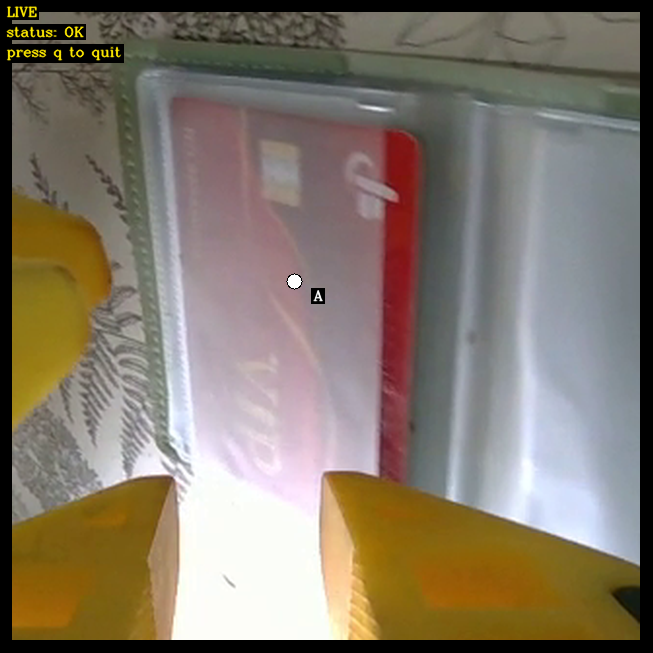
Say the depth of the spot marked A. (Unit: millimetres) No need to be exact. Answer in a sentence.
The spot marked A sits about 134 millimeters away.
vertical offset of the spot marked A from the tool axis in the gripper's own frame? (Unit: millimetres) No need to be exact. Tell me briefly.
6 millimeters up.
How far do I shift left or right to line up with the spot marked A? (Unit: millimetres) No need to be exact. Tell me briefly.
From here, 9 millimeters to the right.
